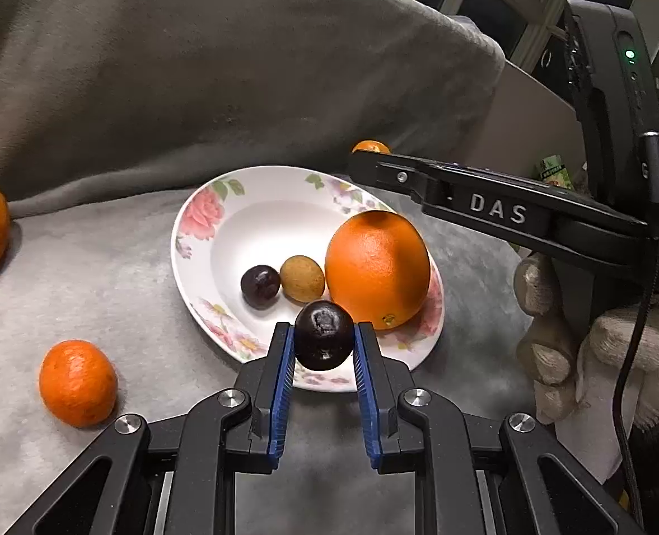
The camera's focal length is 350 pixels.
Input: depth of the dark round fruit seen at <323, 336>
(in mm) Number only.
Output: 111
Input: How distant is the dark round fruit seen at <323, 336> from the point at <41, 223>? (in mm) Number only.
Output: 217
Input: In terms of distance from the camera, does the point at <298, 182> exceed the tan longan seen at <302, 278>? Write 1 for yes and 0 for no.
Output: 1
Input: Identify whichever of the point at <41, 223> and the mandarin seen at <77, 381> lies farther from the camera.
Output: point at <41, 223>
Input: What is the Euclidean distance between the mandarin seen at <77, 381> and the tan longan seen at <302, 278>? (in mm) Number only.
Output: 134
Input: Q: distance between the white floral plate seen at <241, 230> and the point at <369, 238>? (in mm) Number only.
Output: 91
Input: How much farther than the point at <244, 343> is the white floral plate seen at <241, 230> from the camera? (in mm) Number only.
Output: 68
